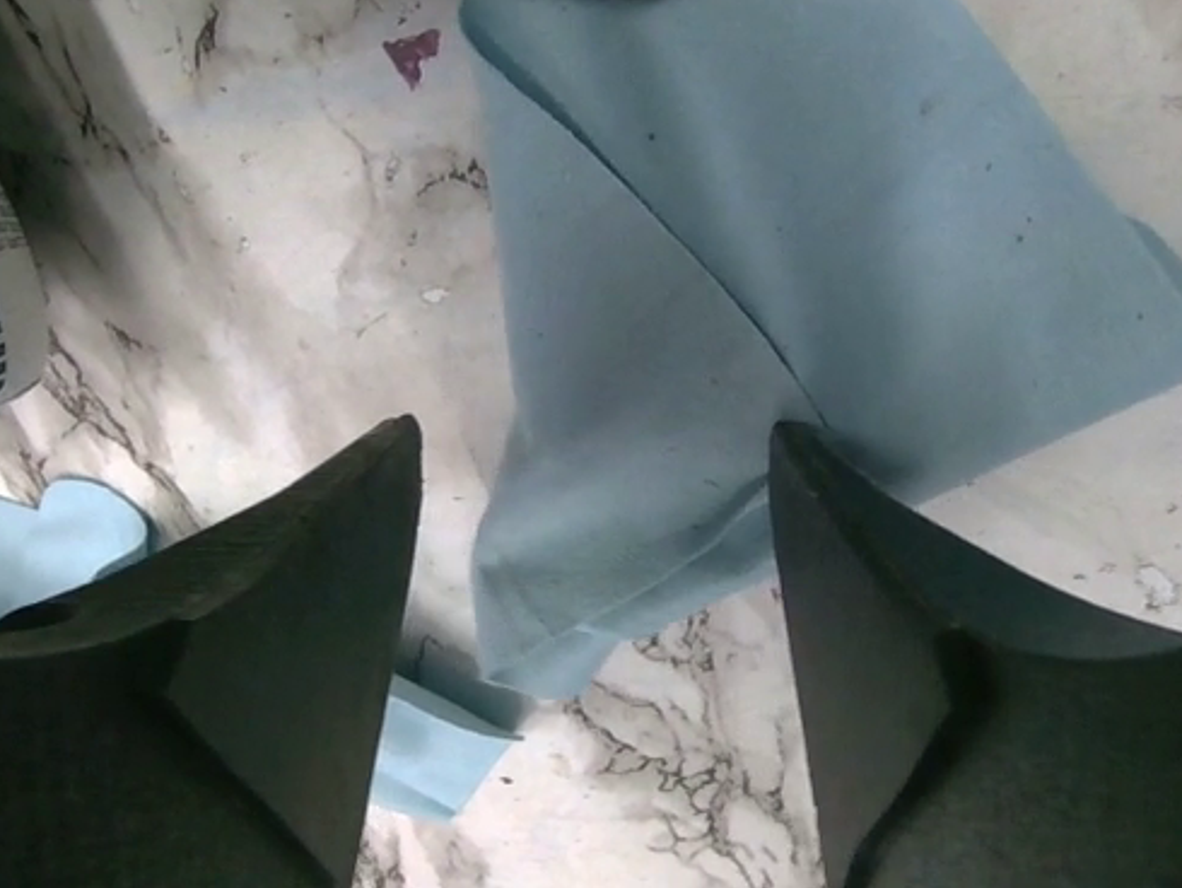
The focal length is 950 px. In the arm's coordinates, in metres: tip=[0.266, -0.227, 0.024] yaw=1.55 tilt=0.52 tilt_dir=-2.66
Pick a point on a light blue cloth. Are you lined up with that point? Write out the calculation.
Light blue cloth: pixel (787, 199)
Where the gripper would land: (606, 425)
Offset right in the image ≈ 0.027 m
Offset up in the image ≈ 0.040 m
Image right, in the arm's axes = (cos(yaw), sin(yaw)) = (cos(1.55), sin(1.55)) = (0.021, 1.000)
Image up, in the arm's axes = (-sin(yaw), cos(yaw)) = (-1.000, 0.021)
Move = offset right * image right + offset up * image up = 0.027 * (0.021, 1.000) + 0.040 * (-1.000, 0.021) = (-0.039, 0.028) m
Goal = tip + move = (0.266, -0.227) + (-0.039, 0.028) = (0.227, -0.199) m
Length of the move = sqrt((-0.039)^2 + 0.028^2) = 0.048 m
Lined up (within 0.02 m)? 0.048 >= 0.02, so no
